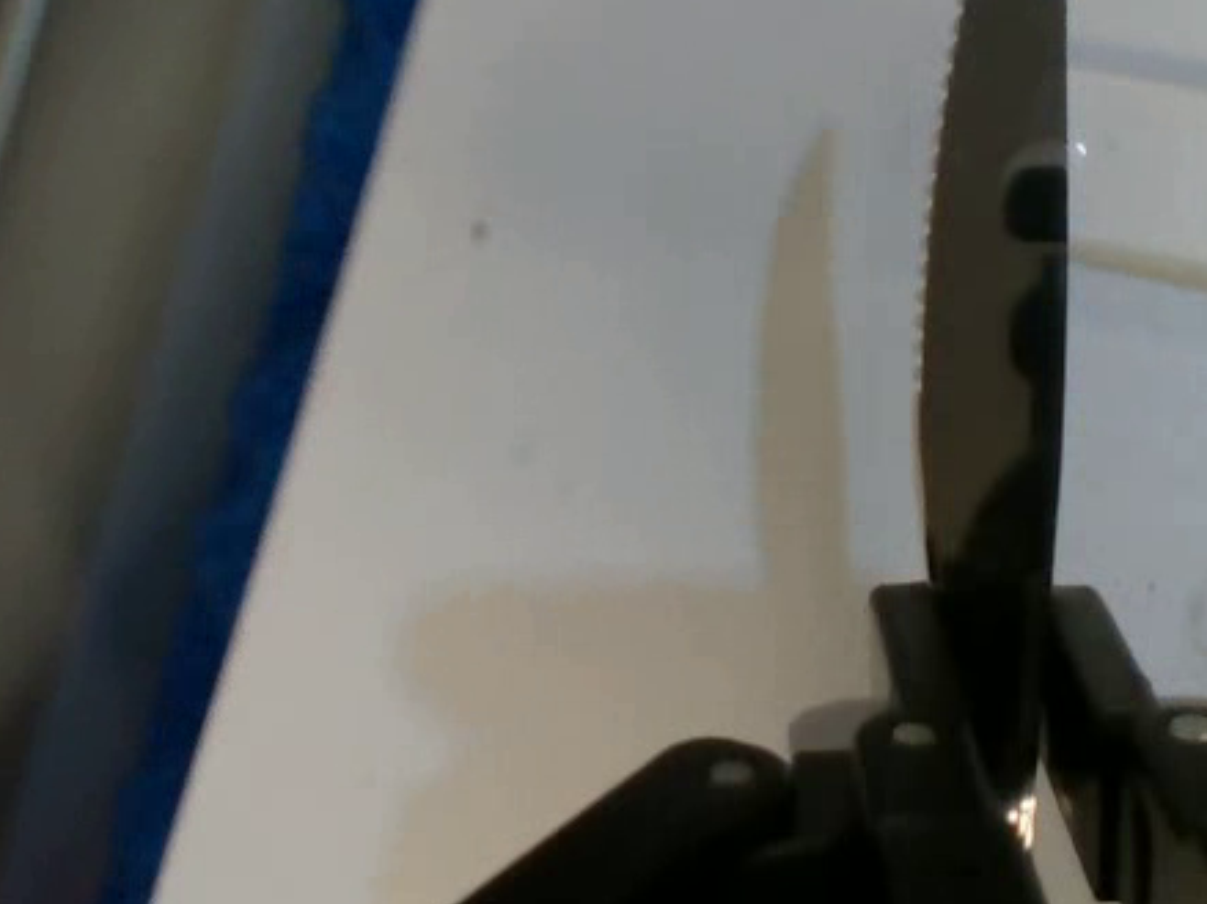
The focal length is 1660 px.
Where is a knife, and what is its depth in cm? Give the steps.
Pixel: (999, 207)
Endpoints: (925, 279), (1062, 283)
Apparent size = sqrt((1062 - 925)**2 + (283 - 279)**2) = 137 px
Physical size ~ 1.4 cm
Depth = focal length * physical size / apparent size = 1660 * 1.4 / 137 = 17.0 cm
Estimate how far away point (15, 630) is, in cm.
60.1
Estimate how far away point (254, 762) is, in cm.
34.8
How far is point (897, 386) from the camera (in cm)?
32.1
